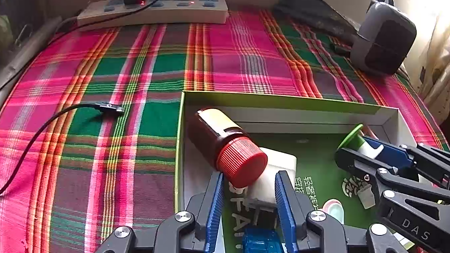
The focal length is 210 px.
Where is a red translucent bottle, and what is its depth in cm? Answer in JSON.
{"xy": [221, 141], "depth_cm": 11.9}
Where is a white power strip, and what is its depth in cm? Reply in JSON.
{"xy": [206, 9], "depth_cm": 27.6}
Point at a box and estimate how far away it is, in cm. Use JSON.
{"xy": [308, 129], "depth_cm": 19.2}
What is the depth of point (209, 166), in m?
0.152
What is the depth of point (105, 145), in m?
0.140
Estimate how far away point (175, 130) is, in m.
0.163
